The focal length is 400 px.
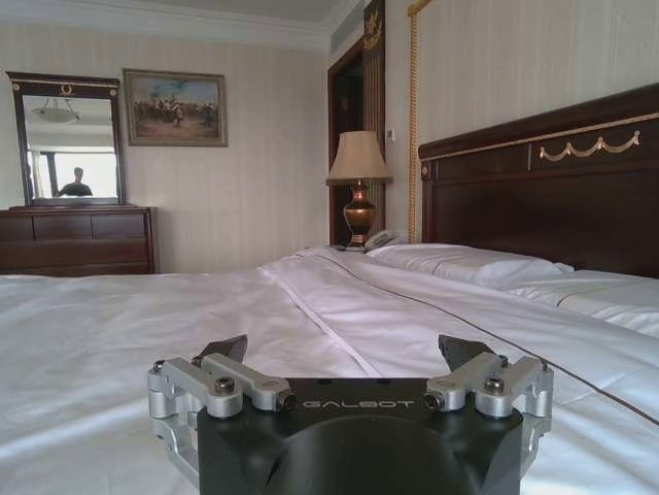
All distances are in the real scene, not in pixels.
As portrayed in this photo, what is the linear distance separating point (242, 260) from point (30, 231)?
1614 millimetres

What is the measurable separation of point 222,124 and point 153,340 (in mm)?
3060

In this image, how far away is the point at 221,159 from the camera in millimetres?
3573

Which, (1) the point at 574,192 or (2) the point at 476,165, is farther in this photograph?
(2) the point at 476,165

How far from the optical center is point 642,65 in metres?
1.16

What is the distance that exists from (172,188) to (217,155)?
486mm

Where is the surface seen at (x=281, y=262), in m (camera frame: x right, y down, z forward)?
(-0.170, 0.048, 1.607)

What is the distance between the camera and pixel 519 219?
1.58 metres

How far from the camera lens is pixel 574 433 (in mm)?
383

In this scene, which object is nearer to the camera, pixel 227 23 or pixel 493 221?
pixel 493 221

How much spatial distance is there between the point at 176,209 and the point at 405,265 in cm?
249.1

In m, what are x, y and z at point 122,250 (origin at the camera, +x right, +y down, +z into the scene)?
(-1.491, -0.001, 2.957)

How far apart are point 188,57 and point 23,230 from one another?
187.8cm

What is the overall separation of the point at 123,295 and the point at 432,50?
6.349 feet

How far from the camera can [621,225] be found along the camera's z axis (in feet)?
3.96

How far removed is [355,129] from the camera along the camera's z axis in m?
3.73

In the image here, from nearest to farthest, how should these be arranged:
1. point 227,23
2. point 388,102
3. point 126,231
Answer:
point 388,102, point 126,231, point 227,23

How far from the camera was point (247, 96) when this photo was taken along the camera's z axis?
11.756 feet

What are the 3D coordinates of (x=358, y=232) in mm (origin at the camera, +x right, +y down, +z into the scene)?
(223, -115, 2621)

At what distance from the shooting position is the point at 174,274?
5.482 ft

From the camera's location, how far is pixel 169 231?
11.503 feet

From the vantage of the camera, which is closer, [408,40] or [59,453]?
[59,453]

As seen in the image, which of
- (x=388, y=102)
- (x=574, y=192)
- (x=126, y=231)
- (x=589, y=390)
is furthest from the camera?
(x=126, y=231)
